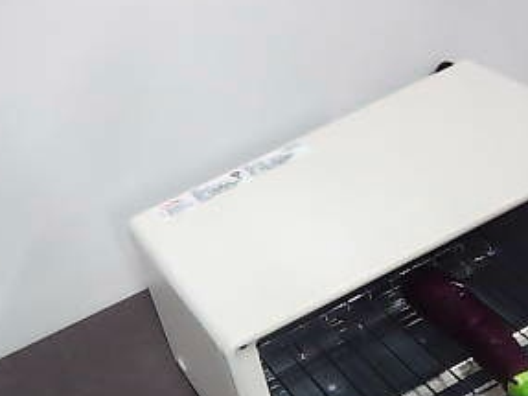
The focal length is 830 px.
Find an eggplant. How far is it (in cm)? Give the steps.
Location: (446, 301)
Edges: (469, 351), (500, 317)
Apparent size = √((500 − 469)² + (351 − 317)²) = 46 px
Physical size ≈ 3.5 cm
Depth = focal length × physical size / apparent size = 830 × 3.5 / 46 = 63.2 cm
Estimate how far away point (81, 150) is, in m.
0.88
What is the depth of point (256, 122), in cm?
93.9
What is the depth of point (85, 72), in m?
0.83
